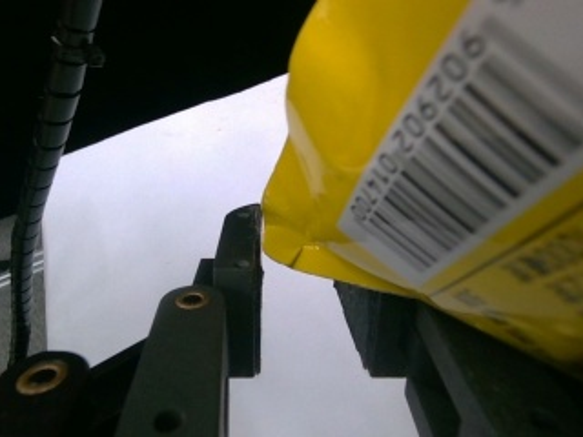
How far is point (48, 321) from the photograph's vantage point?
0.26 m

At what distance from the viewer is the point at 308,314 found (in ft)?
0.79

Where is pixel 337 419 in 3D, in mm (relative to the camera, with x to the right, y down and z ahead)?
(23, 101, 199)

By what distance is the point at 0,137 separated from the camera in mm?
908

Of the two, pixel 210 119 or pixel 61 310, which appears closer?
pixel 61 310

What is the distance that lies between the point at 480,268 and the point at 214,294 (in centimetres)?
4.6

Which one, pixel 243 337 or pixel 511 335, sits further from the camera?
pixel 243 337

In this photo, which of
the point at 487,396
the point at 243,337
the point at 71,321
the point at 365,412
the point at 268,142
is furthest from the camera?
the point at 268,142

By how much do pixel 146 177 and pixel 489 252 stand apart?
32.5 centimetres

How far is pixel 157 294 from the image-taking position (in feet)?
0.86

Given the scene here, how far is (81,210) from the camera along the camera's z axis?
325 mm

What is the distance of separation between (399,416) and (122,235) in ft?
0.75

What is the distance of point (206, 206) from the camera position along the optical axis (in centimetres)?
31.0

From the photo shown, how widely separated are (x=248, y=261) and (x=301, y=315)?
0.547 feet

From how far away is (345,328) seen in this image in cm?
23.1

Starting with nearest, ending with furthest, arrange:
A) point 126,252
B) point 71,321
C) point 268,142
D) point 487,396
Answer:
point 487,396
point 71,321
point 126,252
point 268,142

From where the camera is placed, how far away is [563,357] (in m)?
0.06

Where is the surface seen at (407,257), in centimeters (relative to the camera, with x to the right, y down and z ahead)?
(1.7, 0.6, 6.1)

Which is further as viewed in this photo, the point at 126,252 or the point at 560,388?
the point at 126,252

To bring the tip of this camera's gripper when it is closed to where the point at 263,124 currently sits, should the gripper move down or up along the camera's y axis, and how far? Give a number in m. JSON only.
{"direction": "up", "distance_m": 0.095}

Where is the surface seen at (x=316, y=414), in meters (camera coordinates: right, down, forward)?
(0.012, 0.100, 0.202)

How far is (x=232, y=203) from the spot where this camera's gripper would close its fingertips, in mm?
203

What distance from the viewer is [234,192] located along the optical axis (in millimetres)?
316

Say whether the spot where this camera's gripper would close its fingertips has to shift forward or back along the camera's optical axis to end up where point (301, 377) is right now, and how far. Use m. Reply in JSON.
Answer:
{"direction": "forward", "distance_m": 0.102}

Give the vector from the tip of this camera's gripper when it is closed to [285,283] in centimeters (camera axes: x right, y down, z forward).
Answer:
(-0.7, 3.5, 14.4)

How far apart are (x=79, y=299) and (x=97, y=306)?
0.68 inches
